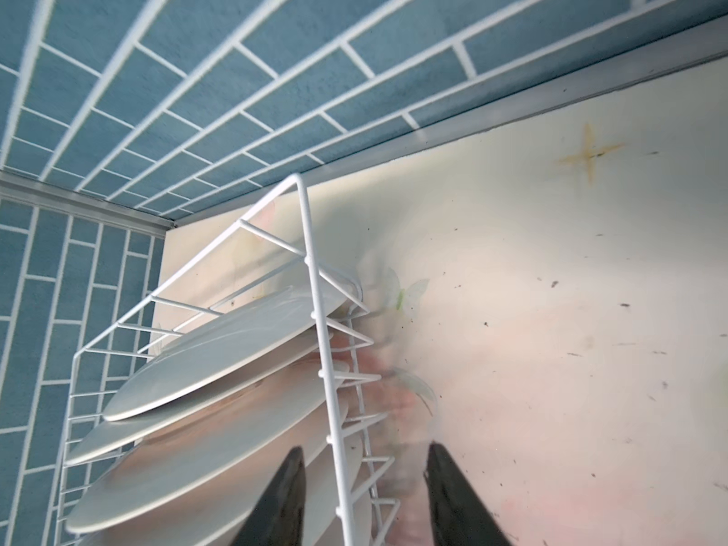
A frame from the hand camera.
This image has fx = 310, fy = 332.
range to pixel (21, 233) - 462 mm
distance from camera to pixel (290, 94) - 265 mm
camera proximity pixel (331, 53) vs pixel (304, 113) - pixel (331, 53)
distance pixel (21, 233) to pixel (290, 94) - 500 mm
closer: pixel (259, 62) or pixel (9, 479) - pixel (259, 62)
